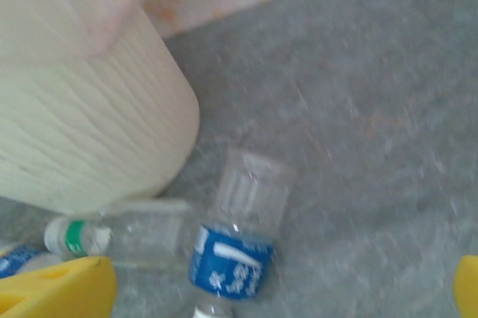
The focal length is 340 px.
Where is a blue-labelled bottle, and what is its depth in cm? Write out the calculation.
Pixel: (233, 250)
Endpoints: (198, 238), (270, 262)
Size in pixels = sqrt((270 - 198)**2 + (262 - 238)**2) = 76 px
Real size ~ 6.4 cm
Distance from the camera = focal length * real size / size in pixels = 340 * 6.4 / 76 = 28.6 cm
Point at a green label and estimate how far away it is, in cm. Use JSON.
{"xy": [74, 246], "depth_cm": 32.8}
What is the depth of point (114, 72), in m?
0.27
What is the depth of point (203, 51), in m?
0.49
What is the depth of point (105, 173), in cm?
30.9
